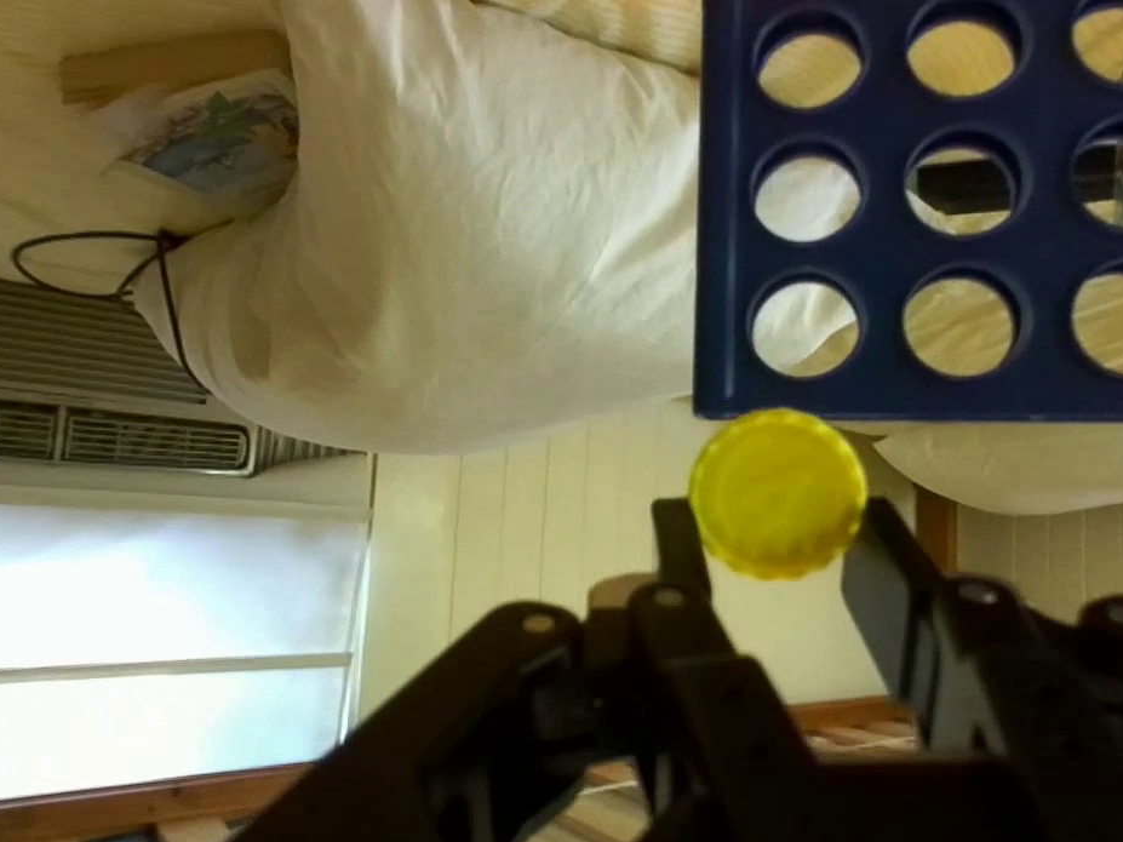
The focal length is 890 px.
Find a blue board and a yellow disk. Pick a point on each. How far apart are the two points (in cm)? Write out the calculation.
Blue board: at (1043, 195), depth ≈ 19.5 cm
Yellow disk: at (778, 494), depth ≈ 16.0 cm
Offset across the image ≈ 9.0 cm
Depth offset = 19.5 − 16.0 = 3.5 cm
Total distance = √(offset across the image² + depth offset²) = √(9.0² + 3.5²) = 9.7 cm
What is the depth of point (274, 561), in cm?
116.8
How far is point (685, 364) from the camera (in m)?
0.555
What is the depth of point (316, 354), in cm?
51.0
